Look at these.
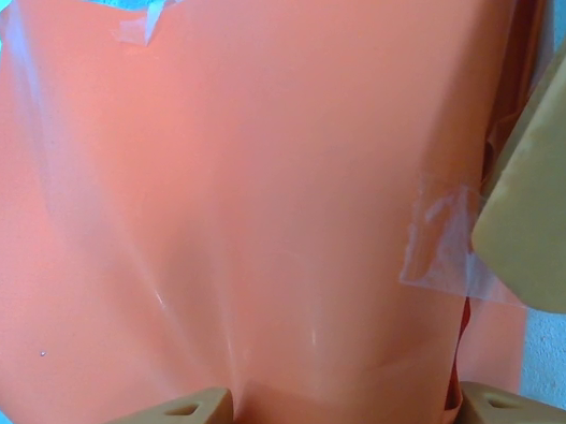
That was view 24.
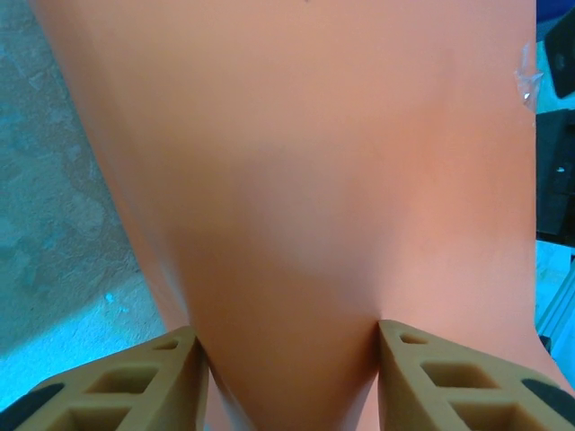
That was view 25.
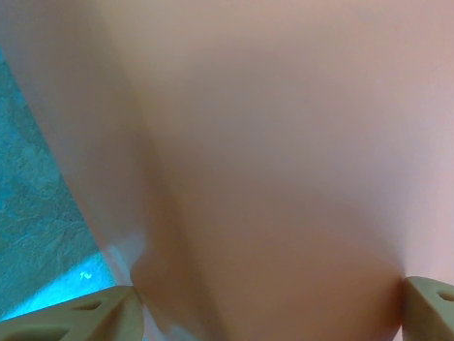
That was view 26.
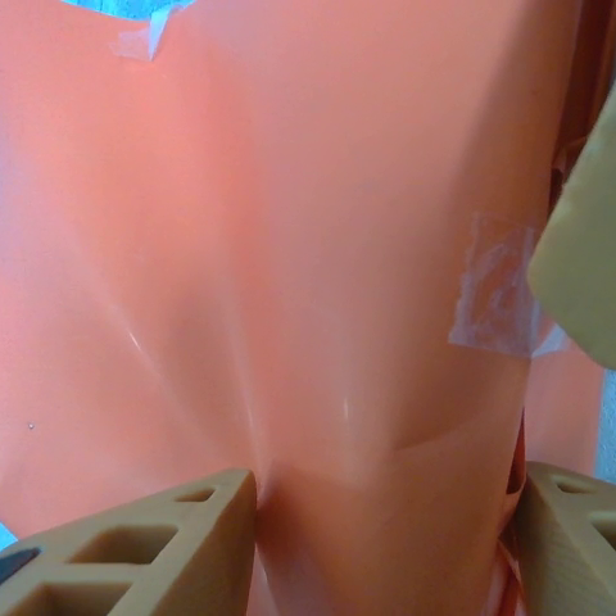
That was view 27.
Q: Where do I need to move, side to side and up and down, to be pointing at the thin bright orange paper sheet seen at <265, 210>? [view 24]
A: The gripper is lined up with the thin bright orange paper sheet seen at <265, 210> once it moves 18 millimeters left and 36 millimeters up.
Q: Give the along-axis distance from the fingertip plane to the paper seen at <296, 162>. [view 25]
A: The along-axis distance from the fingertips to the paper seen at <296, 162> works out to 16 millimeters.
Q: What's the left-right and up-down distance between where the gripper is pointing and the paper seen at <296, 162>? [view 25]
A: Lining up the fingers on the paper seen at <296, 162> means moving them 2 millimeters right and 44 millimeters up.
